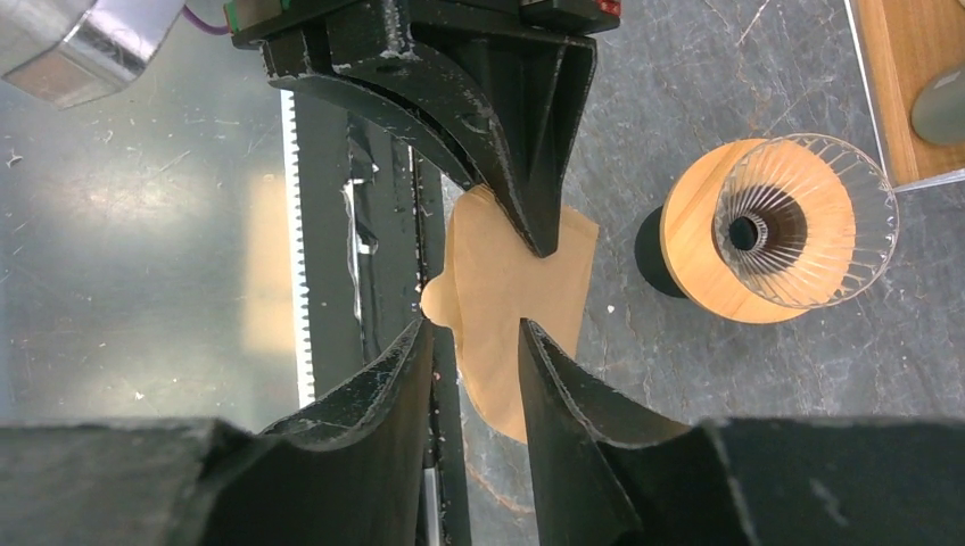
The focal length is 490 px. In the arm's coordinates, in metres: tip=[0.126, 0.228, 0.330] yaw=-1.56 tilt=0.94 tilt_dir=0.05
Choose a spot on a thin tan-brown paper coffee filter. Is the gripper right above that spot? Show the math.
Thin tan-brown paper coffee filter: pixel (497, 287)
Going straight down, the gripper lands at: (478, 327)
Error right in the picture ≈ 0.007 m
Error up in the picture ≈ 0.015 m
Picture right, in the arm's axes = (cos(yaw), sin(yaw)) = (cos(-1.56), sin(-1.56)) = (0.011, -1.000)
Picture up, in the arm's axes = (-sin(yaw), cos(yaw)) = (1.000, 0.011)
Move = error right × picture right + error up × picture up = 0.007 × (0.011, -1.000) + 0.015 × (1.000, 0.011) = (0.015, -0.007) m
Goal = tip + move = (0.126, 0.228) + (0.015, -0.007) = (0.141, 0.221) m
Distance to move = √(0.015² + (-0.007)²) = 0.017 m
Lined up (within 0.02 m)? 0.017 < 0.02, so yes
